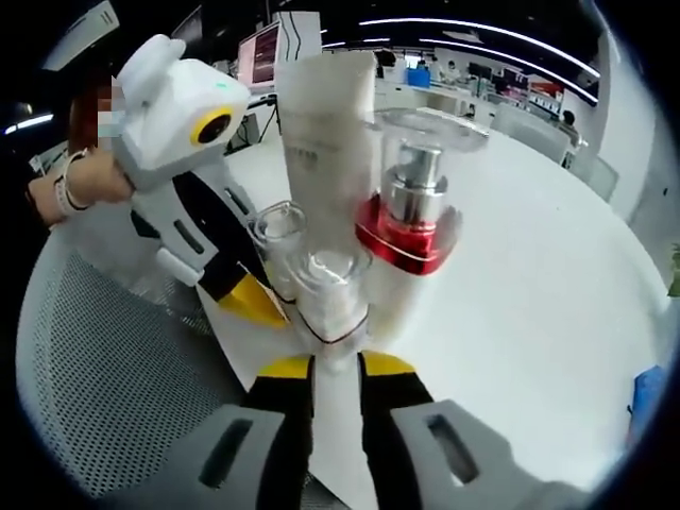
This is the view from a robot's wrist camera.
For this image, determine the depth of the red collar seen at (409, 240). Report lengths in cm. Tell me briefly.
About 7.4 centimetres.
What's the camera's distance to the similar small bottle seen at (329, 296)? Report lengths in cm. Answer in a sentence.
I'd estimate 8.2 centimetres.
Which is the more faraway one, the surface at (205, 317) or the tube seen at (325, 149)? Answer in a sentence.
My answer is the surface at (205, 317).
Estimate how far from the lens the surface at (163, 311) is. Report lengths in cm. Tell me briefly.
Depth: 19.2 centimetres.
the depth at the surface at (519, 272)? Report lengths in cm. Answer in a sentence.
It's 20.8 centimetres away.
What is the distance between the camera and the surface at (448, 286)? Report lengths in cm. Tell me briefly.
Close to 20.6 centimetres.
